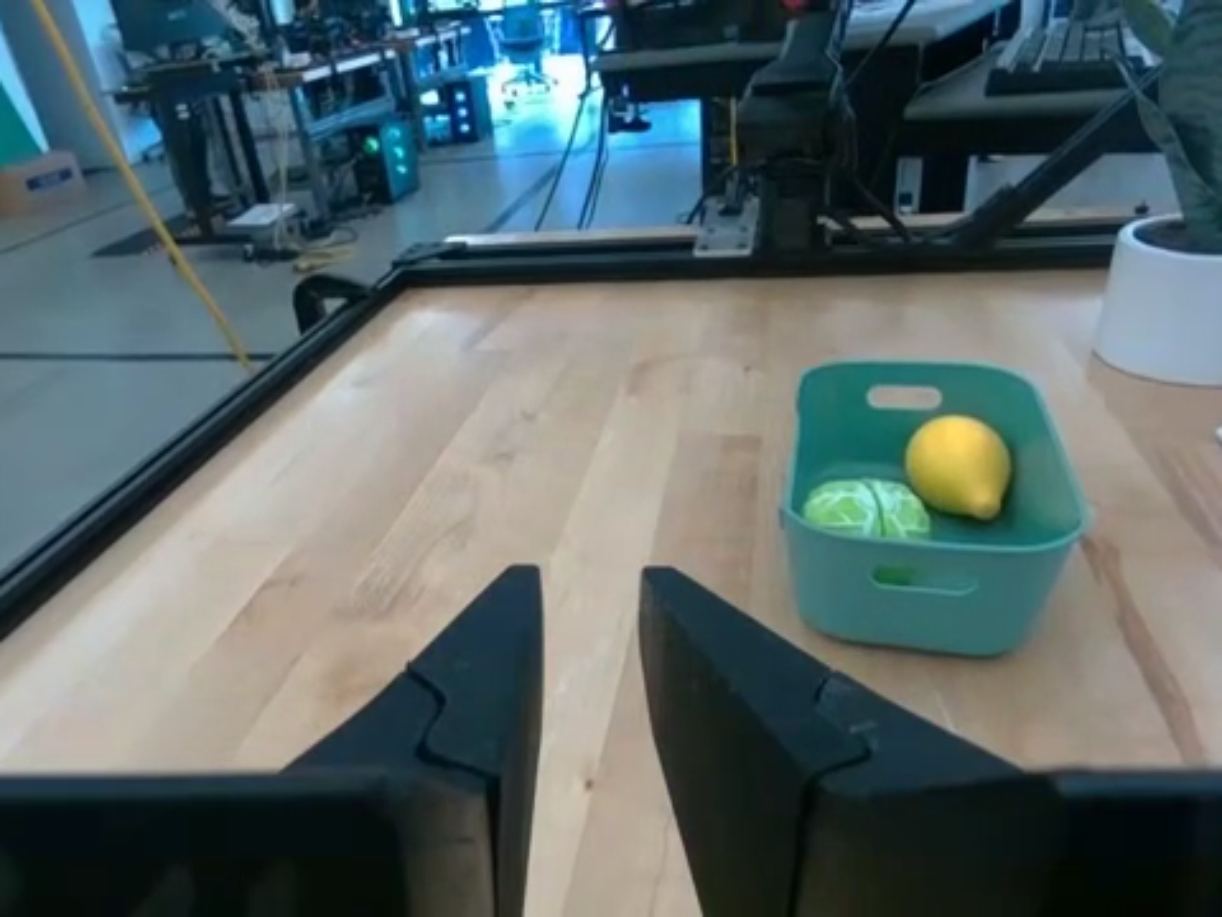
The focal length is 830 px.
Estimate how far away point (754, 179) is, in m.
0.713
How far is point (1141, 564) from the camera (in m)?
0.347
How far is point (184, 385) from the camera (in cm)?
290.5
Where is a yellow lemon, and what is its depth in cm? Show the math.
Pixel: (958, 459)
Edges: (948, 513), (967, 418)
Size in the image = sqrt((967 - 948)^2 + (513 - 418)^2) = 97 px
Real size: about 4.5 cm
Depth = focal length * real size / size in the image = 830 * 4.5 / 97 = 38.5 cm
